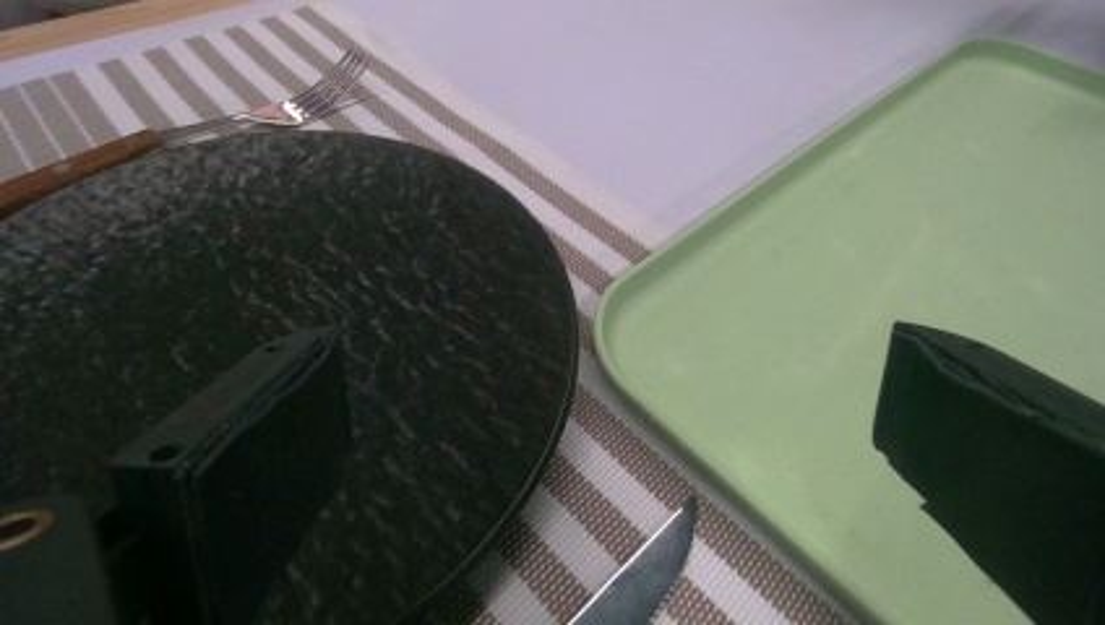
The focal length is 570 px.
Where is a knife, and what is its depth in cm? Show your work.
Location: (639, 574)
Edges: (628, 557), (667, 595)
Apparent size = sqrt((667 - 628)**2 + (595 - 557)**2) = 54 px
Actual size ~ 1.4 cm
Depth = focal length * actual size / apparent size = 570 * 1.4 / 54 = 14.8 cm
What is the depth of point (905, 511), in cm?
17.0
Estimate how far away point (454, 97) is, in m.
0.31
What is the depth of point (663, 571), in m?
0.16
